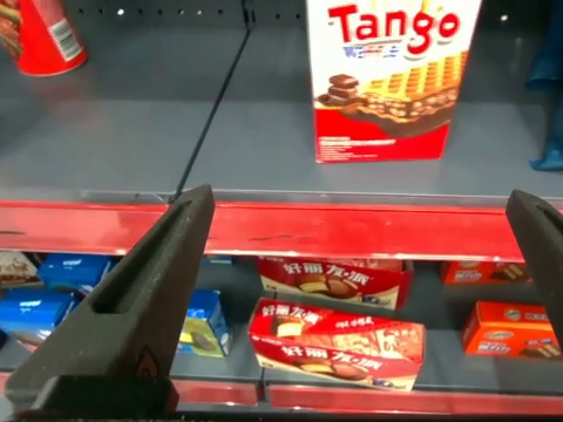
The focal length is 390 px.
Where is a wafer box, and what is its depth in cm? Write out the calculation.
Position in the image: (391, 76)
Endpoints: (312, 82), (461, 82)
Size in the image = 461 − 312 = 149 px
True size ≈ 10.3 cm
Distance = focal length × true size ÷ size in the image = 390 × 10.3 ÷ 149 = 27.0 cm
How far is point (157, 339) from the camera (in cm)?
8.1
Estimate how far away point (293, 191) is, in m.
0.291
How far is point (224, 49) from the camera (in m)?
0.444
